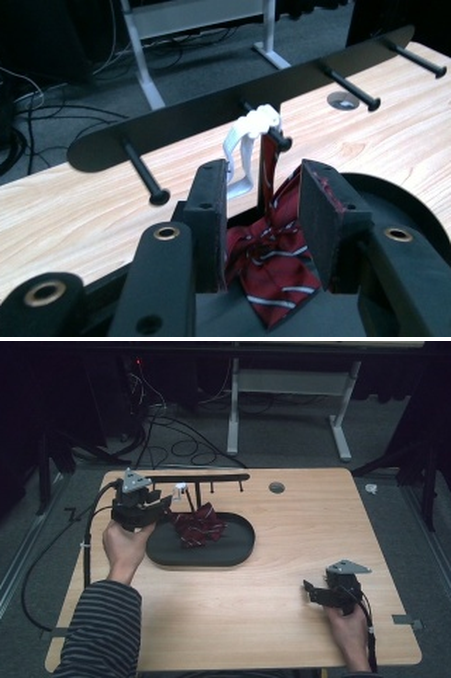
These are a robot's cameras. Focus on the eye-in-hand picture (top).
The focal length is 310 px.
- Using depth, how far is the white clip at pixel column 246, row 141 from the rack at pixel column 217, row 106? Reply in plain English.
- My estimate is 2.5 cm.
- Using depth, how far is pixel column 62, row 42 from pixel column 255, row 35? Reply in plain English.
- My estimate is 118.7 cm.
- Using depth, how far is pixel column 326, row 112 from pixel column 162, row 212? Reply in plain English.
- My estimate is 27.8 cm.
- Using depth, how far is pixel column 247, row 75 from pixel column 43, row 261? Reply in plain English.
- My estimate is 156.1 cm.
